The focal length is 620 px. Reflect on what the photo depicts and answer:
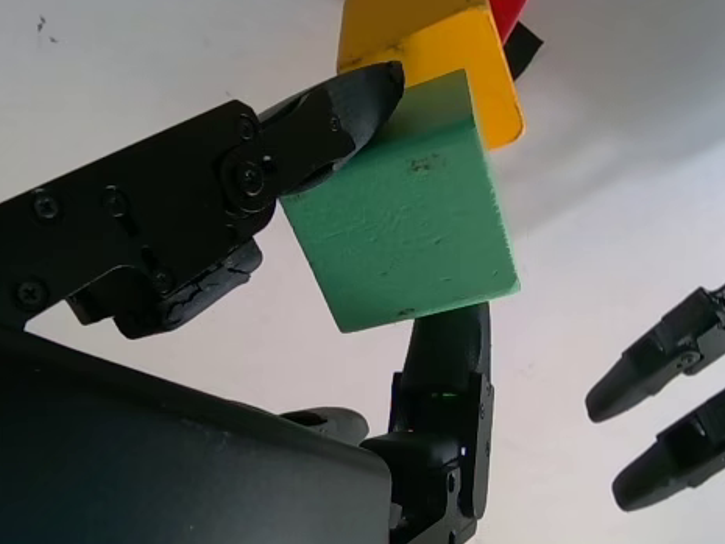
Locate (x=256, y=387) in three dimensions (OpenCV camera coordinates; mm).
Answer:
(-74, 80, 420)

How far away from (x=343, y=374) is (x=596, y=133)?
8.39 inches

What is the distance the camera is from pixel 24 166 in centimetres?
30.6

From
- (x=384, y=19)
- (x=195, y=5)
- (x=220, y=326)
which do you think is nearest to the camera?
(x=384, y=19)

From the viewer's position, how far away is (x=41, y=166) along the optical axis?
1.003 ft

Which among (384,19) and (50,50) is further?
(50,50)

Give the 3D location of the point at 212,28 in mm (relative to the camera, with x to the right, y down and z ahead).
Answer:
(-63, -101, 260)

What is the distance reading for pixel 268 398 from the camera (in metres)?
0.428

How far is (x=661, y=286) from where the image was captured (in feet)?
1.185

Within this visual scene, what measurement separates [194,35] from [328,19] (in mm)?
57

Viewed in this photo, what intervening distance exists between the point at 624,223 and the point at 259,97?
19.9 centimetres

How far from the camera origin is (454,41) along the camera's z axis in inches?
6.38

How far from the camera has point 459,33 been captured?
0.527ft

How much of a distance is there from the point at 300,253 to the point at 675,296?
0.731 feet

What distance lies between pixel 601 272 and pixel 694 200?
60 mm

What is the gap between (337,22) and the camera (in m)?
0.257

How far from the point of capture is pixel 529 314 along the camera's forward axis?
1.238ft

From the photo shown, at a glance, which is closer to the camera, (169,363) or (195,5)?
(195,5)

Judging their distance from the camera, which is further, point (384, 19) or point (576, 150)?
point (576, 150)

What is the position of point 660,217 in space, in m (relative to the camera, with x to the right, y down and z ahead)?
(0.156, -0.028, 0.328)

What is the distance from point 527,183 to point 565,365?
0.153m

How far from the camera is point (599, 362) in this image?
0.409 m

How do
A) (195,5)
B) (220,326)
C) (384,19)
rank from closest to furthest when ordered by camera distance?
1. (384,19)
2. (195,5)
3. (220,326)
